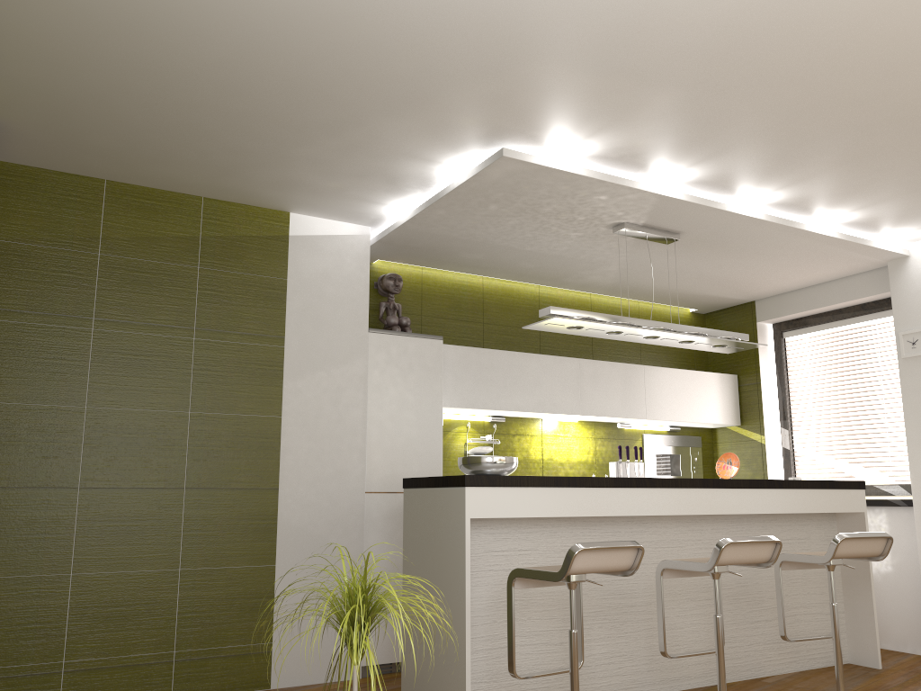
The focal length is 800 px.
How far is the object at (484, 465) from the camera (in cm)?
411.7
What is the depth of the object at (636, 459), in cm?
634.8
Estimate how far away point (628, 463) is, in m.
6.296
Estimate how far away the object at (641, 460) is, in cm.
637.3
